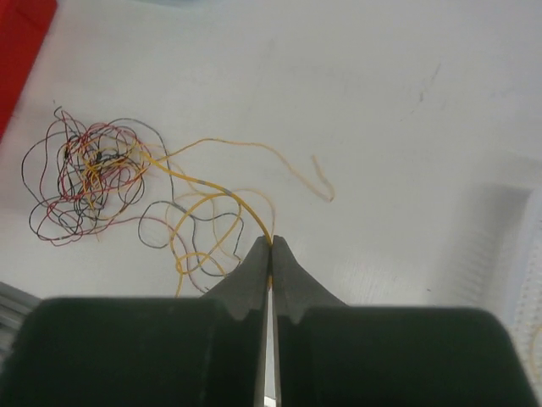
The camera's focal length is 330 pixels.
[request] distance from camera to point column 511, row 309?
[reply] roughly 0.367 metres
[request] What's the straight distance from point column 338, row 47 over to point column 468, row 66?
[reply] roughly 0.172 metres
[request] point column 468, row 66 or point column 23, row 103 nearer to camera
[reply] point column 468, row 66
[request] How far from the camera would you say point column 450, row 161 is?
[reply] roughly 0.413 metres
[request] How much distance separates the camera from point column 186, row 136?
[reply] roughly 0.464 metres
